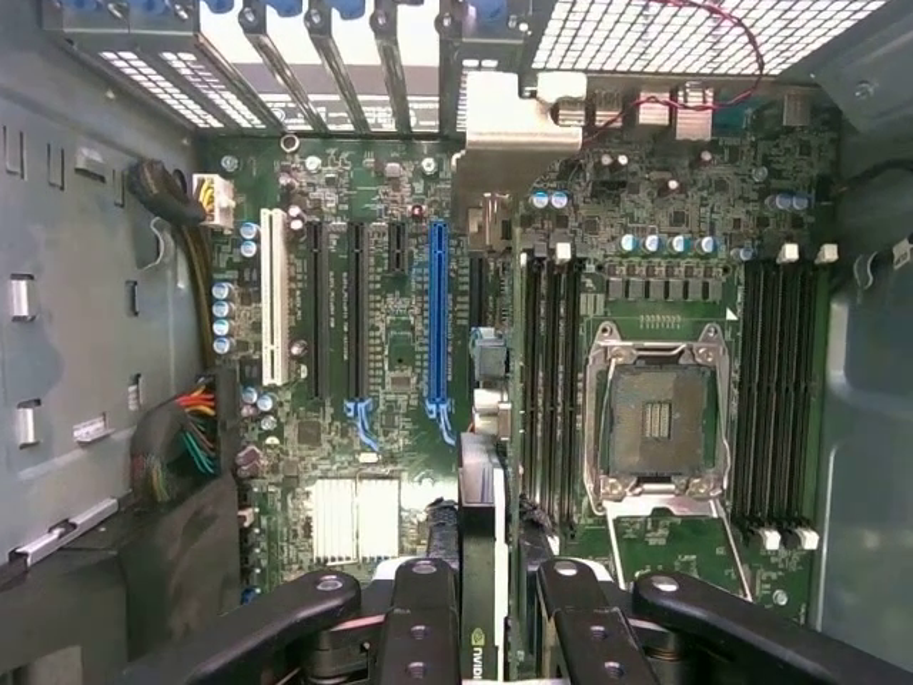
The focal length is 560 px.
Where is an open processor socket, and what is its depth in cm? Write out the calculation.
Position in the image: (656, 414)
Edges: (585, 454), (727, 446)
Apparent span = √((727 - 585)² + (454 - 446)²) = 142 px
Actual span ≈ 7.7 cm
Depth = focal length · actual span / apparent span = 560 · 7.7 / 142 = 30.4 cm
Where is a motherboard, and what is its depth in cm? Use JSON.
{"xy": [671, 200], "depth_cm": 28.7}
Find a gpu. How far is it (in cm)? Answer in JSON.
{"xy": [480, 543], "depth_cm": 12.7}
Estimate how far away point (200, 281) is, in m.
0.277
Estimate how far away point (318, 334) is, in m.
0.279
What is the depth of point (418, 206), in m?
0.282
